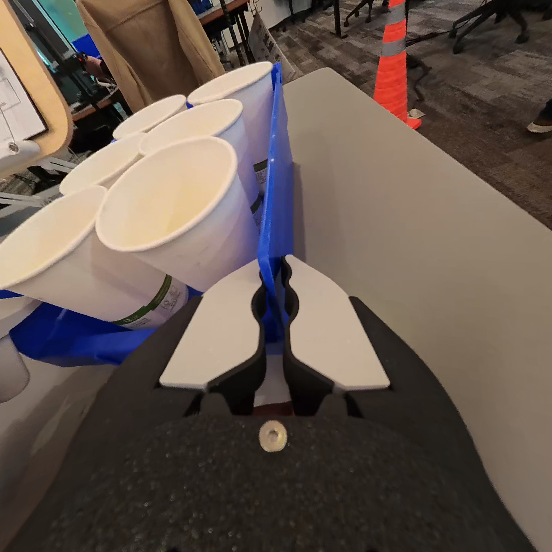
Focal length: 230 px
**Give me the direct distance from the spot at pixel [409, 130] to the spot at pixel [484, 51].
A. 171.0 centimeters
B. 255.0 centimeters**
B

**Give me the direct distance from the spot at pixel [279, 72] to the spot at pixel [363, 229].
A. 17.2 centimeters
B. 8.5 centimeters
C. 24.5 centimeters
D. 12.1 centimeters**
A

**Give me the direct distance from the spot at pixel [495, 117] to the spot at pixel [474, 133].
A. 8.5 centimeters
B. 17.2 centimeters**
B

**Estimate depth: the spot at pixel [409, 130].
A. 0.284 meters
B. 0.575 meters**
A

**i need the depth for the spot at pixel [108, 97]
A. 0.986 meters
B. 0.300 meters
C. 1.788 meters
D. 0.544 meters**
C

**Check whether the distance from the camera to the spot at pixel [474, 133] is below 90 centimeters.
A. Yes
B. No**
B

